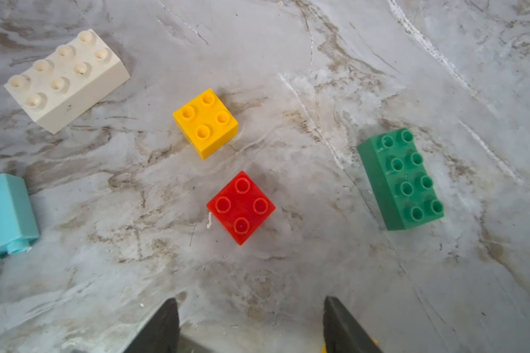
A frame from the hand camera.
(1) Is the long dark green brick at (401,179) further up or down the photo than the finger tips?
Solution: up
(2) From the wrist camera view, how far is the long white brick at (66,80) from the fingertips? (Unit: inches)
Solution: 6.7 inches
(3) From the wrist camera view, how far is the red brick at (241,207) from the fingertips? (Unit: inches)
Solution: 2.5 inches
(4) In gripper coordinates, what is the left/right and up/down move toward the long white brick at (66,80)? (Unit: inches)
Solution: 4.7 inches to the left / 2.7 inches up
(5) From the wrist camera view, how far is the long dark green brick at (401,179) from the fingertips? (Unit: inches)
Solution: 5.3 inches
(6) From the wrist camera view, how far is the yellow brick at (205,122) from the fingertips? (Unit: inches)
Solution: 4.4 inches
